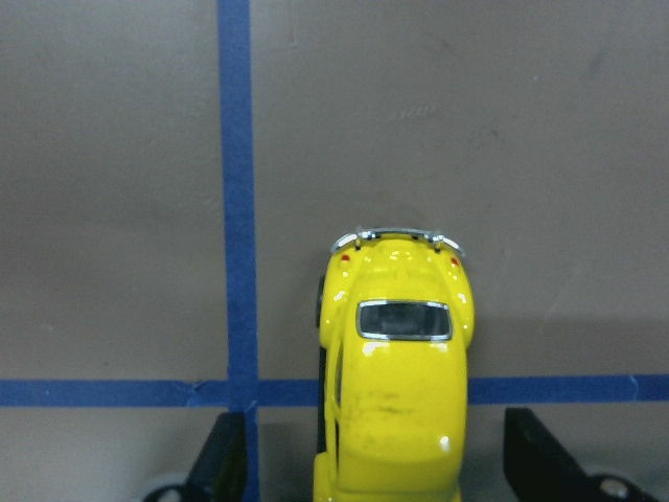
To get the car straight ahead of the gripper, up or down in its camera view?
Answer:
up
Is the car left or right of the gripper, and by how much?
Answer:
0.2 in to the right
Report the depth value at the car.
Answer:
5.4 in
